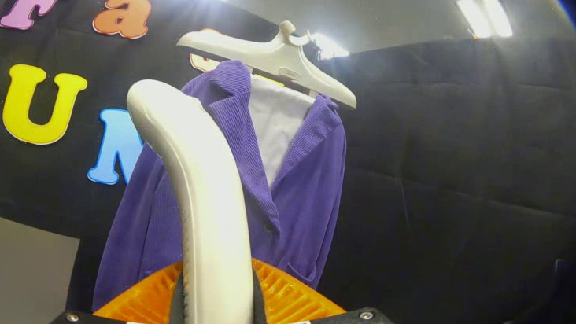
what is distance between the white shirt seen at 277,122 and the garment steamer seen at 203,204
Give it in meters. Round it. 0.33 m
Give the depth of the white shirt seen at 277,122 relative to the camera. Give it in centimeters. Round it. 43 cm
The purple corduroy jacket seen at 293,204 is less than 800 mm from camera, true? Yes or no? yes
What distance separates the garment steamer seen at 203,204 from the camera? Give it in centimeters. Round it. 11 cm
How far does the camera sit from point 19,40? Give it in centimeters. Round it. 41 cm
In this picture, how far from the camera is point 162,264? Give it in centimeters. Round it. 34 cm
